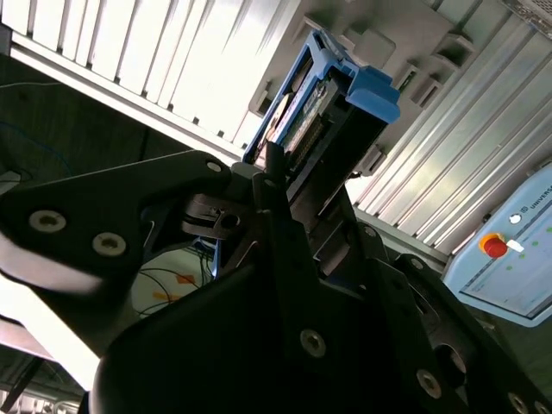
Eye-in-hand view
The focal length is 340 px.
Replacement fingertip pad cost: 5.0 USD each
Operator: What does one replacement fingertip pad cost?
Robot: One replacement fingertip pad costs 5.0 USD.
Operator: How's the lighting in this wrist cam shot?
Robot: It's uneven, with bright glare on the ribbed metal surface and deep shadow on the black gripper.
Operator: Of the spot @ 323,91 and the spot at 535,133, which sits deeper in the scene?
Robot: The spot at 535,133
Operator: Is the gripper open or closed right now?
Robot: It looks closed or nearly closed
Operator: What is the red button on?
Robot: The light blue panel
